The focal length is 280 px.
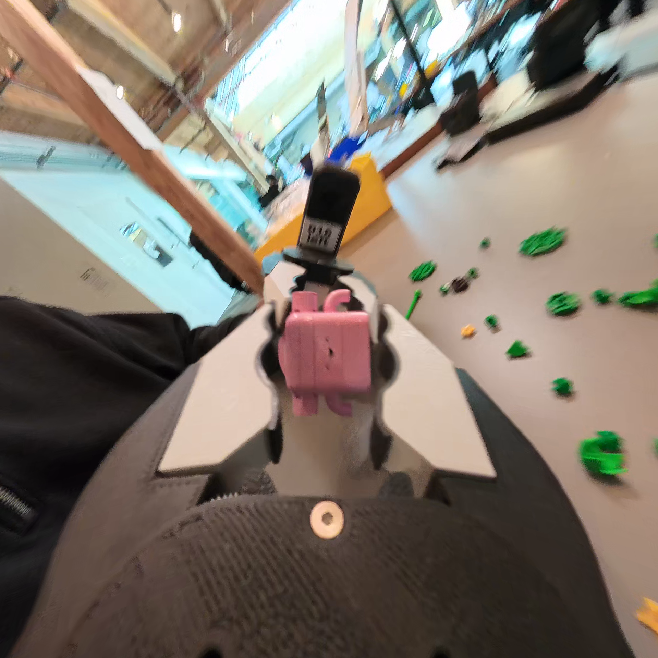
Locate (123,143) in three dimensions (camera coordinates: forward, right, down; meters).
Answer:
(1.562, -1.164, -1.050)

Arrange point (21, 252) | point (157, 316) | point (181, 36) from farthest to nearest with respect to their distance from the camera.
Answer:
point (181, 36)
point (21, 252)
point (157, 316)

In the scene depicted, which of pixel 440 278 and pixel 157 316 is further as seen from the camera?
pixel 157 316

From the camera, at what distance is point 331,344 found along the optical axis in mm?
154

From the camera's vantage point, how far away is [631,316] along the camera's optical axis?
14.1 cm

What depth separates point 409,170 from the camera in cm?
65.6

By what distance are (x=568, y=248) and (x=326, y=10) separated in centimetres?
678.4

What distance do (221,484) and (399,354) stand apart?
0.065 meters

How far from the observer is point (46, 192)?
10.717 ft

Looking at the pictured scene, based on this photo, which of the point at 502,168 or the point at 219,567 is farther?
the point at 502,168

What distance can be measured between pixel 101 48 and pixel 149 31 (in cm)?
78.1

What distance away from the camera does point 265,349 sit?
0.099 meters

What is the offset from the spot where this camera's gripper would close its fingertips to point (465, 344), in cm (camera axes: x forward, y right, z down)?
(4.4, 9.7, 2.5)

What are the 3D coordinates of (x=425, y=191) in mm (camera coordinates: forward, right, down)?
(481, 168, -241)

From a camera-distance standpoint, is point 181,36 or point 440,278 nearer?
point 440,278

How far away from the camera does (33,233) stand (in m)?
3.095

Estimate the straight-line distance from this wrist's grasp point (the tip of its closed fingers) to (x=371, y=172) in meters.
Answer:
0.431

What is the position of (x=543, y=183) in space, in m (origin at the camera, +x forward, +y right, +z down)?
(0.273, 0.212, -0.144)

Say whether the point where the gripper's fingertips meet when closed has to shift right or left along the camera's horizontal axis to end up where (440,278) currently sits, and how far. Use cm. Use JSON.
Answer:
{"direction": "right", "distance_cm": 11.0}

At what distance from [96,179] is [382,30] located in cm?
533.5

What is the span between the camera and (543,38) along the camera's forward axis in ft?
1.324

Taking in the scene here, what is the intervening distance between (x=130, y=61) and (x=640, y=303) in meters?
6.036

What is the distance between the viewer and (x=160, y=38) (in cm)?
395.9

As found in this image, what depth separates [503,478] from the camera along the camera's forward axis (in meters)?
0.060

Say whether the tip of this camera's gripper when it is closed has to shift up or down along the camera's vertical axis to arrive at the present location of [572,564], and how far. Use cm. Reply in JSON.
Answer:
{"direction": "down", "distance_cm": 5.5}

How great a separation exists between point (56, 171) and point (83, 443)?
17.054 ft

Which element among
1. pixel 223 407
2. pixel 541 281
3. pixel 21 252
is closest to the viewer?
pixel 223 407
